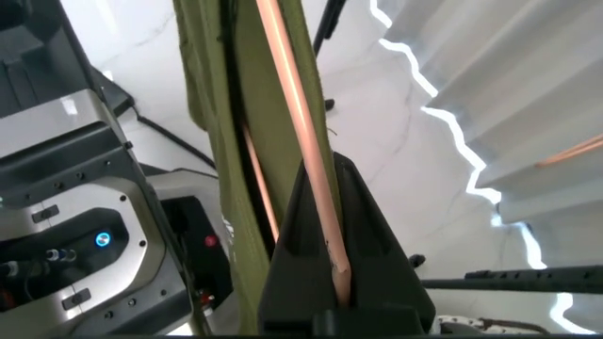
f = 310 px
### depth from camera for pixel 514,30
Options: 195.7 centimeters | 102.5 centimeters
102.5 centimeters

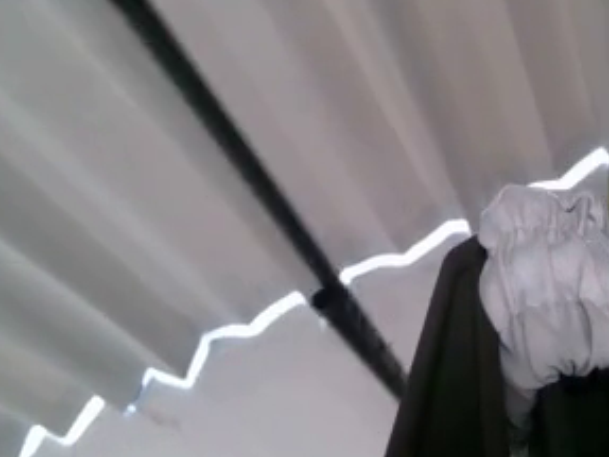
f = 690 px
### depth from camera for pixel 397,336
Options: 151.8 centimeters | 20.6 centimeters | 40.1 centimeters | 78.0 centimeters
151.8 centimeters

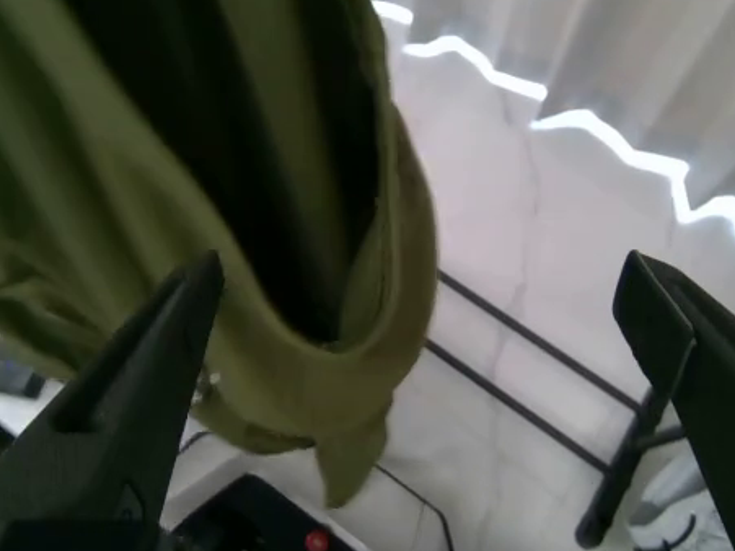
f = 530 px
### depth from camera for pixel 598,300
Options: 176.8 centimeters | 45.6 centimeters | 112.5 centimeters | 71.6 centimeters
112.5 centimeters

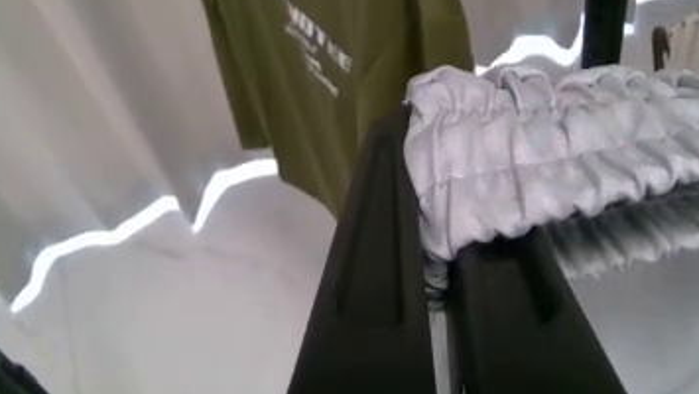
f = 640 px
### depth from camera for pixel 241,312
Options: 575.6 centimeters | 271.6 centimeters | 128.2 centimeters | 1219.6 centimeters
128.2 centimeters

